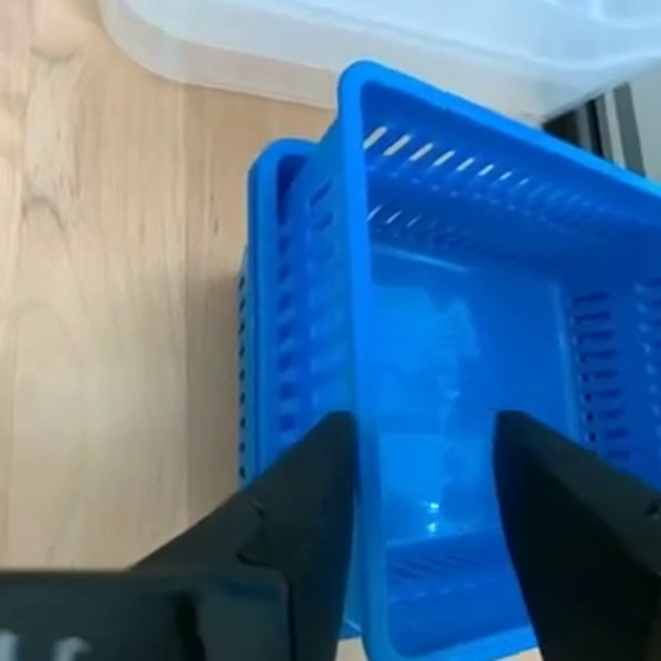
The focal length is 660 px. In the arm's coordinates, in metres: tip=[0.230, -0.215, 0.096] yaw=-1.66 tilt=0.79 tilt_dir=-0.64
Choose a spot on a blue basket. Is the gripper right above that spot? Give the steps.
Blue basket: at (486, 277)
Spot straight below the gripper: (238, 472)
Error right in the picture ~ 0.081 m
Error up in the picture ~ 0.070 m
Picture right, in the arm's axes = (cos(yaw), sin(yaw)) = (cos(-1.66), sin(-1.66)) = (-0.089, -0.996)
Picture up, in the arm's axes = (-sin(yaw), cos(yaw)) = (0.996, -0.089)
Move = error right * picture right + error up * picture up = 0.081 * (-0.089, -0.996) + 0.070 * (0.996, -0.089) = (0.063, -0.087) m
Target = tip + move = (0.230, -0.215) + (0.063, -0.087) = (0.293, -0.302) m
Distance to move = sqrt(0.063**2 + (-0.087)**2) = 0.107 m
Lined up (within 0.02 m)? 0.107 >= 0.02, so no
